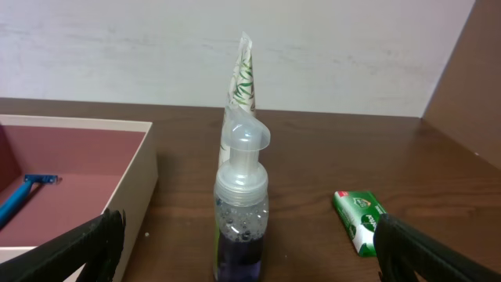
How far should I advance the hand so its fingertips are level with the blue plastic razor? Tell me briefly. Something like 0.166 m.
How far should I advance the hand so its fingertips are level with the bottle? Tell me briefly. Something like 0.081 m.
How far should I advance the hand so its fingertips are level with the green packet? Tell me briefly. Something like 0.183 m.
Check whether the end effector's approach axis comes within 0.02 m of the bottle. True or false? false
